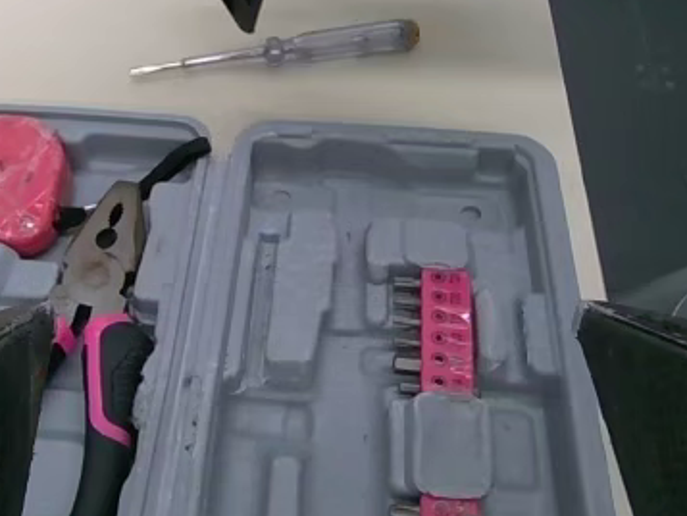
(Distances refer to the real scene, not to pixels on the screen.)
The distance separating point (285, 445) and point (187, 499) is roughly 3.7 centimetres.
Judging by eye, point (385, 397) is 23.8 centimetres from the camera.
The distance of point (151, 426) from point (318, 212) is about 9.6 centimetres.
The distance from the camera to point (501, 376) is 24.2 centimetres.
The segment joining point (385, 397) and point (501, 376) has a length of 3.6 centimetres.
Judging by eye, point (187, 499) is 20.1 centimetres from the camera.
Between point (285, 445) and point (39, 45), the one closer to the camera is point (285, 445).
Between point (318, 212) and point (151, 426), the greater distance from the camera belongs to point (318, 212).
